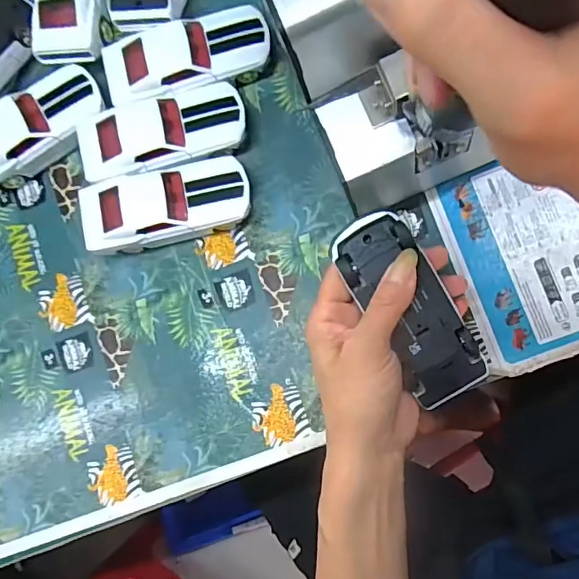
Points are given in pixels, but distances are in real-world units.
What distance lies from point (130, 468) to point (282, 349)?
0.503ft

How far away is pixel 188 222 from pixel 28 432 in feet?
0.706

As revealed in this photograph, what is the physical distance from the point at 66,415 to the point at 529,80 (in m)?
0.409

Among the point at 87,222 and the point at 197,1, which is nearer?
the point at 87,222

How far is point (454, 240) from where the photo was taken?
0.360 metres

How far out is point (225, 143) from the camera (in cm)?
39.6

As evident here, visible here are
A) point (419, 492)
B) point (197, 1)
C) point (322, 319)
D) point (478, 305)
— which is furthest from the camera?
point (419, 492)

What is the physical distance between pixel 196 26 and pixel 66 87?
11.6 cm

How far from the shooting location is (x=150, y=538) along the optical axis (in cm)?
102.0

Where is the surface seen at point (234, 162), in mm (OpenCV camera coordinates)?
(-38, -93, 391)

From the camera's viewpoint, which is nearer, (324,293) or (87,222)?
(324,293)

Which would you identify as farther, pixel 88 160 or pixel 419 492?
pixel 419 492

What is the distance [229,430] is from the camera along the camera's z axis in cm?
38.1

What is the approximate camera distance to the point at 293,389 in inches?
14.71

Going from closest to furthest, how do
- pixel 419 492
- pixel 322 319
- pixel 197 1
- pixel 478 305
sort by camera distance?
pixel 322 319 → pixel 478 305 → pixel 197 1 → pixel 419 492

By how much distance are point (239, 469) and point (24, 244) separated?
25.8 cm

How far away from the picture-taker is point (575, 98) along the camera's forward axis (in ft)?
0.388

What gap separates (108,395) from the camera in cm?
40.9

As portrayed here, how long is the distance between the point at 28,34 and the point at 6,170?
114 millimetres

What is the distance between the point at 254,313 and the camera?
38.9 cm

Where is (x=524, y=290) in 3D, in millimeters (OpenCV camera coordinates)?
(170, 2, 342)

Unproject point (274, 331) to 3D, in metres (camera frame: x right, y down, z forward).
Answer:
(-0.010, 0.034, 0.382)

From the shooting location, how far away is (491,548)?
0.418m
